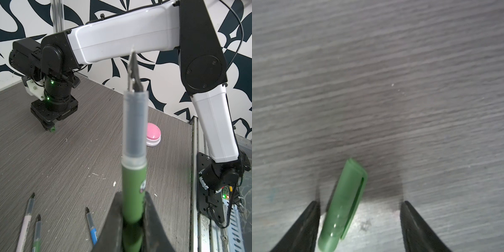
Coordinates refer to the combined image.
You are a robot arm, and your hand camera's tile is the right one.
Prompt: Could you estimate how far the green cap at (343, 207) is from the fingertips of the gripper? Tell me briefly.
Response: approx 1.2 centimeters

